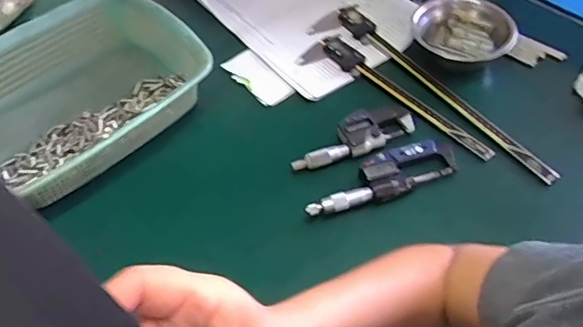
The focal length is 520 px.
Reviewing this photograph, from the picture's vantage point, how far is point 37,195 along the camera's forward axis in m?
0.533

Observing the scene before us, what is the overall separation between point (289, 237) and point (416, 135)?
0.190 metres

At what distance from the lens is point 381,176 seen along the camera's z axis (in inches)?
22.05

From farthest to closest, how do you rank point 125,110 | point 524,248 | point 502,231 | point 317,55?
point 317,55 → point 125,110 → point 502,231 → point 524,248

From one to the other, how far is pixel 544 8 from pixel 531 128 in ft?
0.830

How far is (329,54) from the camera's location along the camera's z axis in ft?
2.305

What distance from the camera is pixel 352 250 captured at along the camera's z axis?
55.6cm

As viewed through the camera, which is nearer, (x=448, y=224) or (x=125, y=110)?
(x=448, y=224)

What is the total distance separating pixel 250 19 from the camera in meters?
0.761

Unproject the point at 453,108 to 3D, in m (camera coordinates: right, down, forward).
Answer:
(0.195, -0.067, 0.627)

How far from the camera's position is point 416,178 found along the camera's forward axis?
557 mm

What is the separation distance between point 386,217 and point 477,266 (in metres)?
0.173

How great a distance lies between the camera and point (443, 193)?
1.831 feet

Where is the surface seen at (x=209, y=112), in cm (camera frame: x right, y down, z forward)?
(-10.2, -6.3, 64.6)

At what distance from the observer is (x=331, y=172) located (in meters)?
0.576

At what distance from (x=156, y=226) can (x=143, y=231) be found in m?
0.015

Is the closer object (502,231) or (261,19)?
(502,231)

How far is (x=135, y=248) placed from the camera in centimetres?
55.6

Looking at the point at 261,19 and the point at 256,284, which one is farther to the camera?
the point at 261,19

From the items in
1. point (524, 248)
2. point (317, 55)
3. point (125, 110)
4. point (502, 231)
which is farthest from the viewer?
point (317, 55)

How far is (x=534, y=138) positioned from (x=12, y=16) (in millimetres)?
731

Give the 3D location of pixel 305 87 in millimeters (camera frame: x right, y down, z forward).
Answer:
(18, -99, 675)

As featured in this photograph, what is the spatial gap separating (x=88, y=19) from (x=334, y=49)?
1.020ft
